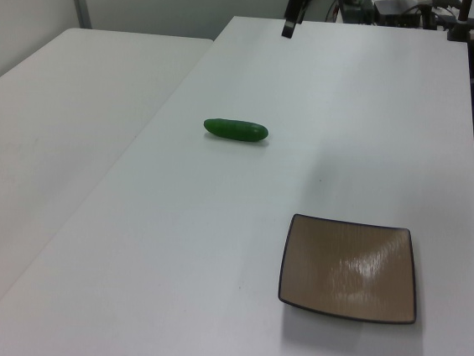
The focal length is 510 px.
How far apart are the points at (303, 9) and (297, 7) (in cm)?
3.3
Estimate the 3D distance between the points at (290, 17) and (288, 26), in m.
0.031
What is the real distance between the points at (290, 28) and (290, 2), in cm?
5.8
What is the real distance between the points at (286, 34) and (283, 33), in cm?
0.6
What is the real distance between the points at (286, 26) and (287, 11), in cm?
4.0
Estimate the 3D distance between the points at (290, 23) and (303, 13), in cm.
9.6
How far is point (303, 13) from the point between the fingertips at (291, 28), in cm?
5.0
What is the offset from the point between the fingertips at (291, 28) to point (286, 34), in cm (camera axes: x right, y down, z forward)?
-1.8, 2.5, -4.6
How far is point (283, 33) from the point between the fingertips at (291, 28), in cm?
5.6
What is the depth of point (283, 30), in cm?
103.0
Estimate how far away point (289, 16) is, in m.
0.994
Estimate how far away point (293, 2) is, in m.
0.979
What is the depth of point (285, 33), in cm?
103.2
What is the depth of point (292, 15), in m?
0.993
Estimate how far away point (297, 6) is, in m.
0.980
